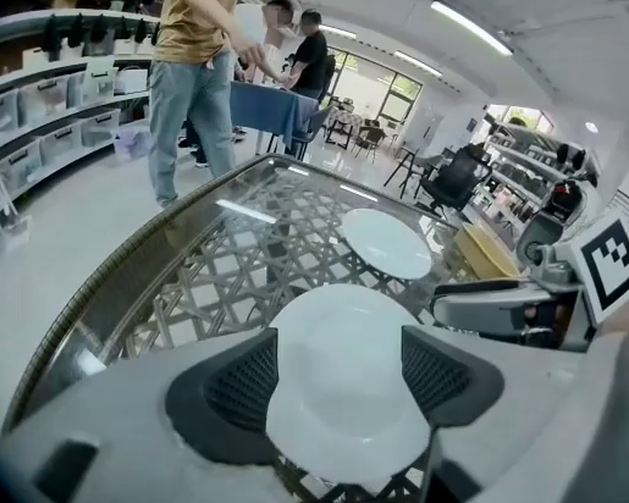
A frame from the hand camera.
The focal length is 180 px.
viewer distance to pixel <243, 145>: 2.15m.
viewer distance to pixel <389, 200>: 0.41m.
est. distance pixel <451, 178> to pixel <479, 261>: 2.17m.
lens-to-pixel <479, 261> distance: 0.28m.
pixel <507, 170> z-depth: 1.75m.
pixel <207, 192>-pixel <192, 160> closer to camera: Pixel <207, 192>.
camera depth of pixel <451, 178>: 1.75m.
